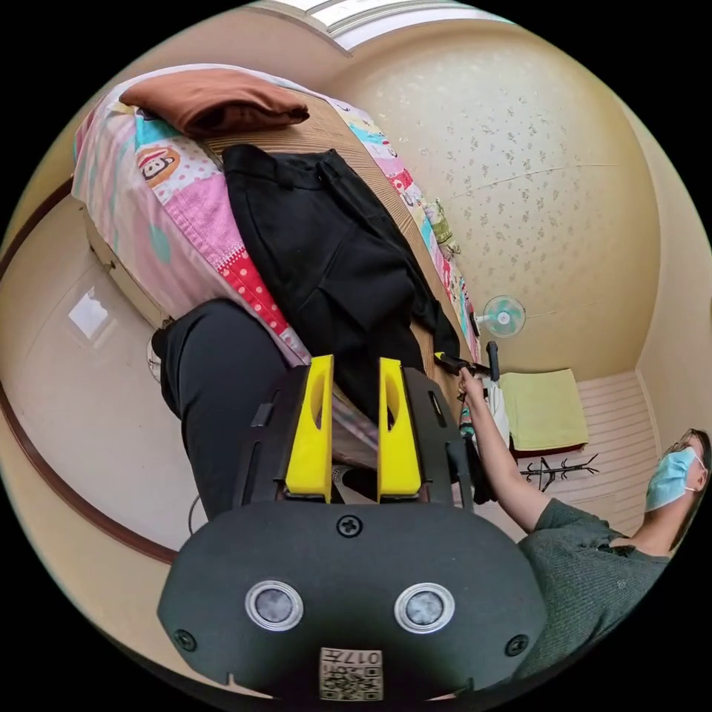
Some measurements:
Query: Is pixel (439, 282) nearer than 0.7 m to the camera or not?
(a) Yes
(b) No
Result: b
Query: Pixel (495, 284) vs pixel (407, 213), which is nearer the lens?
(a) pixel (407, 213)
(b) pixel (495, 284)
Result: a
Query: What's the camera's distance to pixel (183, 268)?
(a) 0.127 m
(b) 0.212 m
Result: b
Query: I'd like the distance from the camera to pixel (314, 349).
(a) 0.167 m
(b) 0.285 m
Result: b
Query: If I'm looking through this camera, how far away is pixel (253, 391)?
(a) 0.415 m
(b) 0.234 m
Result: b
